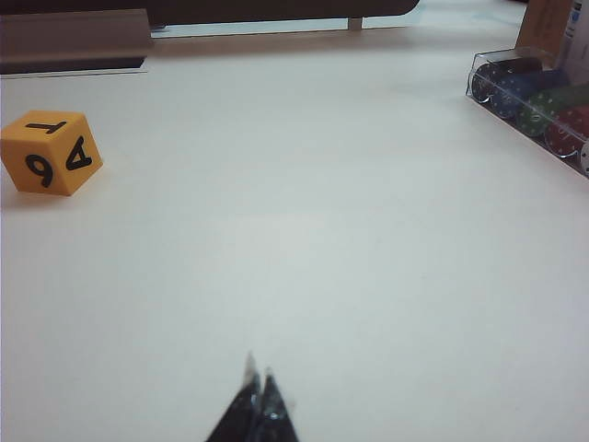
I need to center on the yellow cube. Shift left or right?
left
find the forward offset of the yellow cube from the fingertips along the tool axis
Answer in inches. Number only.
9.2
